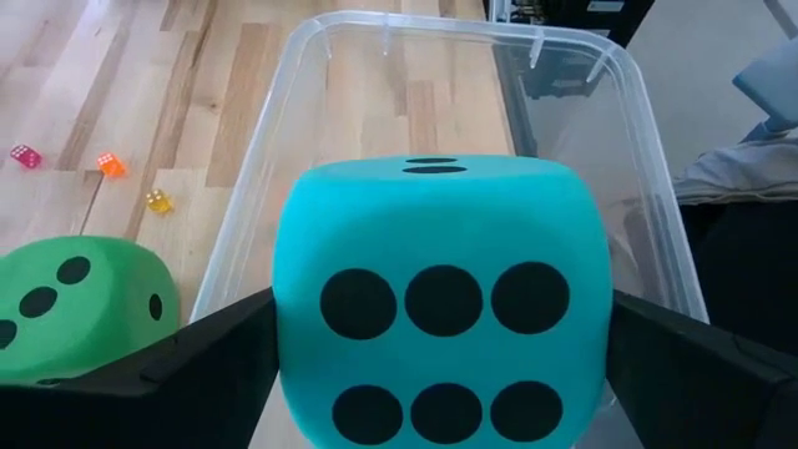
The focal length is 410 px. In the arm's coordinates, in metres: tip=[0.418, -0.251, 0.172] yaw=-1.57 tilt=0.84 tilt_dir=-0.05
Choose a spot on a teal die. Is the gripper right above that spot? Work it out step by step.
Teal die: pixel (443, 313)
Where the gripper would land: (440, 298)
Offset right in the picture: about -0.003 m
Offset up in the picture: about -0.010 m
Picture right, in the arm's axes = (cos(yaw), sin(yaw)) = (cos(-1.57), sin(-1.57)) = (0.001, -1.000)
Picture up, in the arm's axes = (-sin(yaw), cos(yaw)) = (1.000, 0.001)
Move = offset right * picture right + offset up * picture up = -0.003 * (0.001, -1.000) + (-0.010) * (1.000, 0.001) = (-0.010, 0.003) m
Target = tip + move = (0.418, -0.251) + (-0.010, 0.003) = (0.408, -0.248) m
Length of the move = sqrt((-0.010)^2 + 0.003^2) = 0.010 m
Lined up (within 0.02 m)? 0.010 < 0.02, so yes
